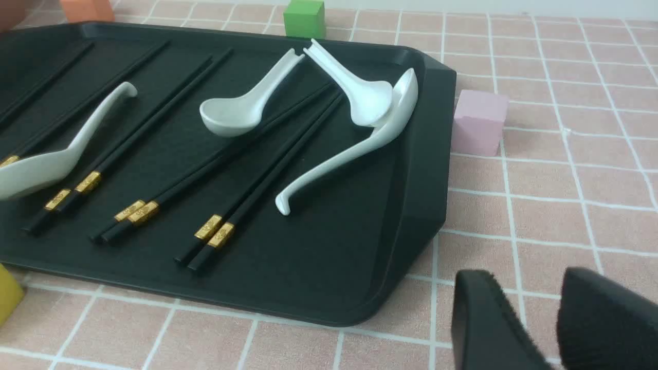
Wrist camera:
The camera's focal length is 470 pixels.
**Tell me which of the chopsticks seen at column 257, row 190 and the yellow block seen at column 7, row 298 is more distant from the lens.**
chopsticks

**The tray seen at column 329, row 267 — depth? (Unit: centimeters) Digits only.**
28.2

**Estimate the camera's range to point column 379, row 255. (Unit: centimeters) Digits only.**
28.3

